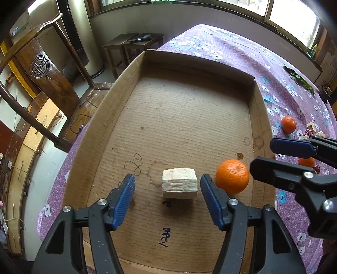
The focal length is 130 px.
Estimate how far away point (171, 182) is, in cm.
10.6
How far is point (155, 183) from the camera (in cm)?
13.1
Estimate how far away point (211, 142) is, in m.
0.154
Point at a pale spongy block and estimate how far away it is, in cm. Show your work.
Location: (179, 185)
Endpoints: (161, 183), (197, 183)
Size in the image = 197 - 161 = 36 px
Real size ≈ 3.1 cm
Distance from the camera = focal length × real size / size in the image = 130 × 3.1 / 36 = 11.2 cm
